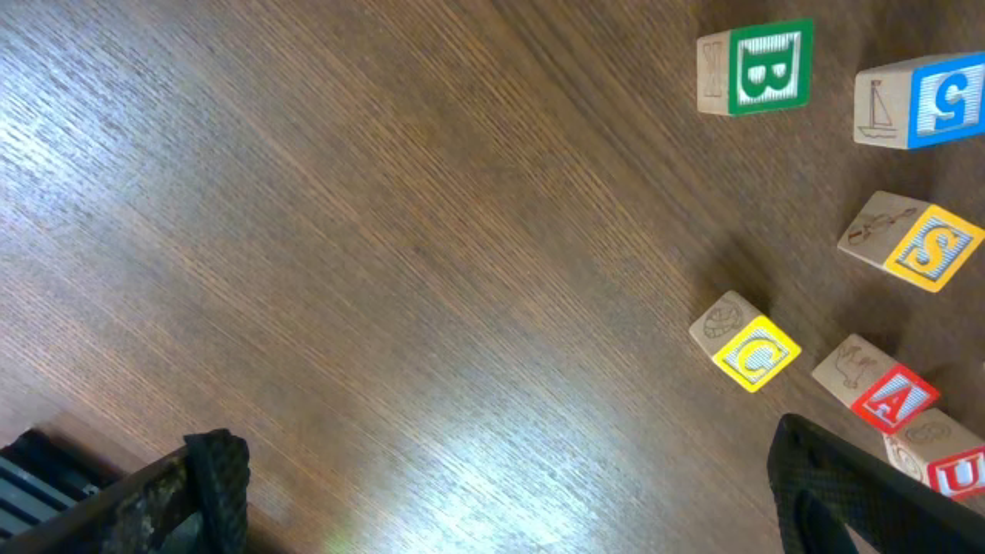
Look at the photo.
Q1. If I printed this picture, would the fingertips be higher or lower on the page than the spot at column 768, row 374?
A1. lower

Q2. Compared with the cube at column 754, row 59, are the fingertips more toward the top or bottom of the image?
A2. bottom

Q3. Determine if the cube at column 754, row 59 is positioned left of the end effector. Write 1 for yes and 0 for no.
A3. 0

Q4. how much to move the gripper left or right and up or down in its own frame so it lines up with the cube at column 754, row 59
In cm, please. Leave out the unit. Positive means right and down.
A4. (+9.6, -6.4)

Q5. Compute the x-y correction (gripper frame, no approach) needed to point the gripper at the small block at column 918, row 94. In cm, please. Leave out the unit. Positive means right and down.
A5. (+15.8, -5.2)

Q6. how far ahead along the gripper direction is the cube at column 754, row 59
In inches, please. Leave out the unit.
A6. 5.0

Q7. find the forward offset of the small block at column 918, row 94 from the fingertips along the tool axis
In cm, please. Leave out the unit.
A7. 12.5

